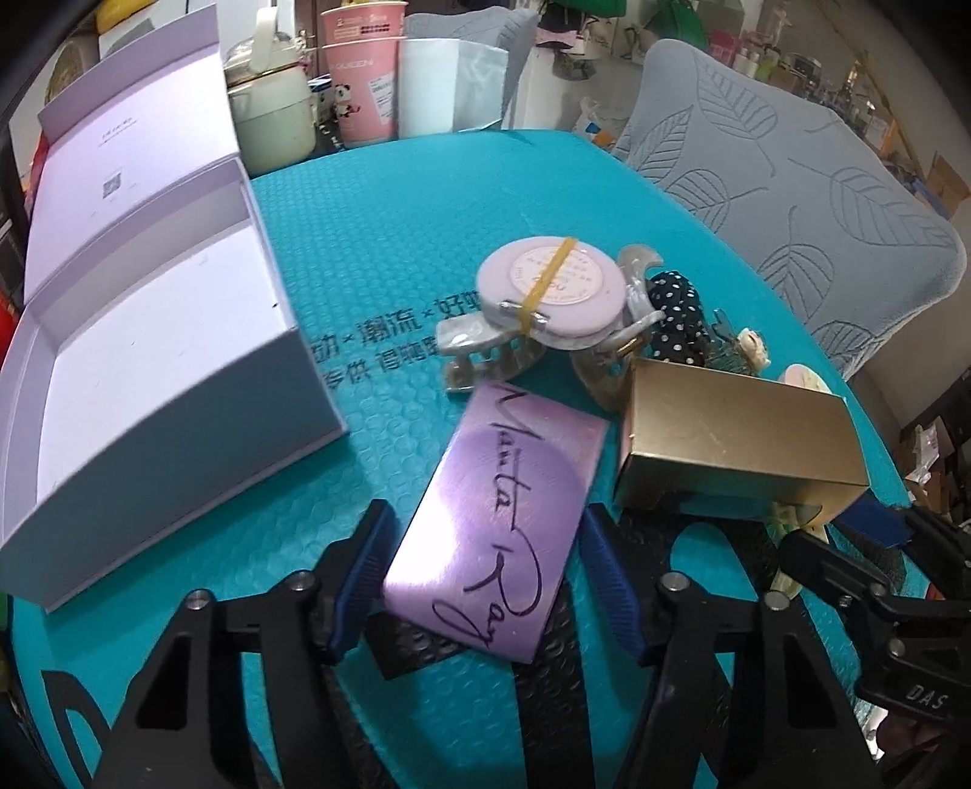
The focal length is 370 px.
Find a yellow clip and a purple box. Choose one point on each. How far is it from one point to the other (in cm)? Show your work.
Yellow clip: pixel (537, 291), depth ≈ 12.4 cm
Purple box: pixel (480, 560), depth ≈ 10.4 cm
Gap across the image ≈ 8.8 cm
Depth gap = 12.4 - 10.4 = 2.0 cm
Straight-line distance = sqrt(gap across the image^2 + depth gap^2) = sqrt(8.8^2 + 2.0^2) = 9.0 cm
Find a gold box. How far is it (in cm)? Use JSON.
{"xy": [709, 442], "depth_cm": 10.2}
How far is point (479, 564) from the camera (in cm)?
10.3
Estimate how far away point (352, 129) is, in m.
0.295
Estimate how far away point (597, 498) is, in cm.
13.3
